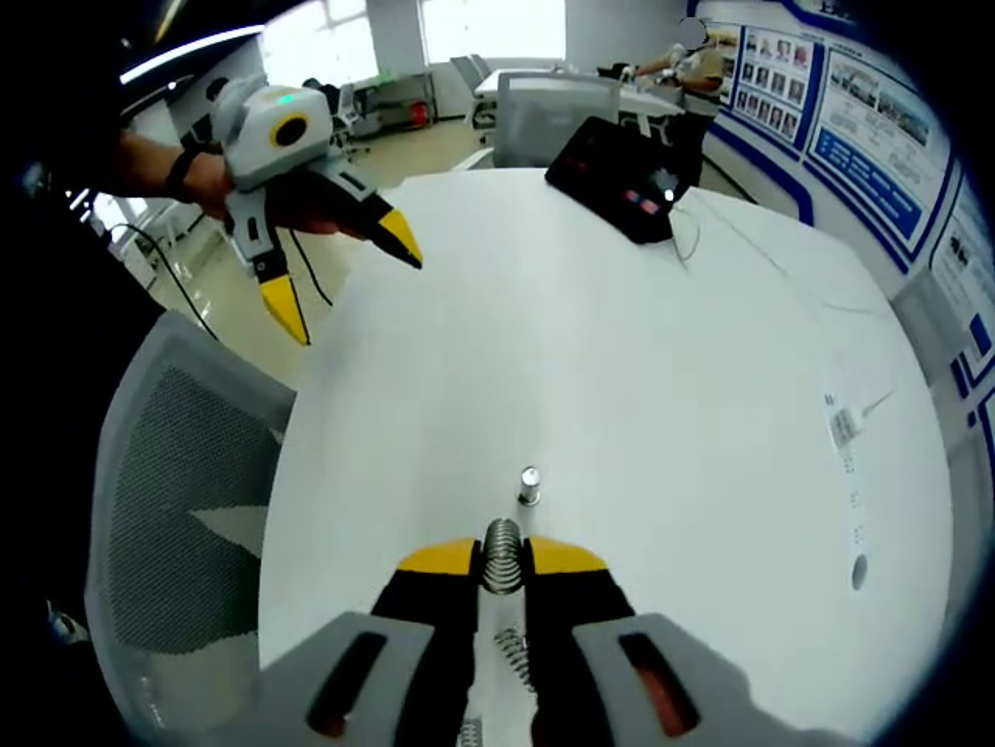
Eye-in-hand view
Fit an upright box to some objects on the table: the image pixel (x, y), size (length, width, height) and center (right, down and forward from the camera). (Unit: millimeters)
- small metal cylinder: [530, 480], [13, 12, 57], [20, 73, 196] mm

